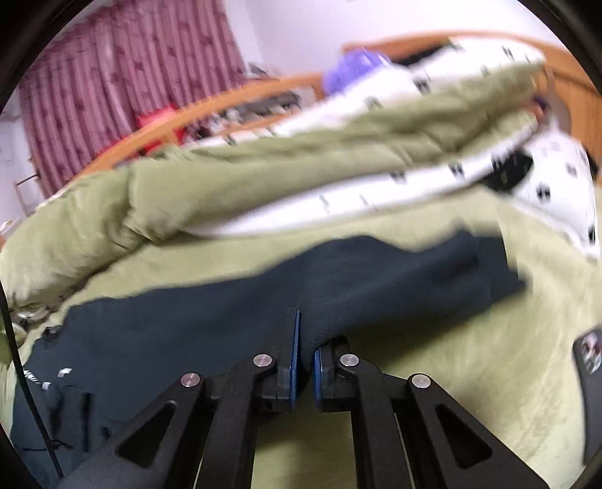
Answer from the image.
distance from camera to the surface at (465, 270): 17.0cm
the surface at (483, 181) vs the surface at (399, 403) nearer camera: The surface at (399, 403)
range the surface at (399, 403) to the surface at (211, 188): 34.6cm
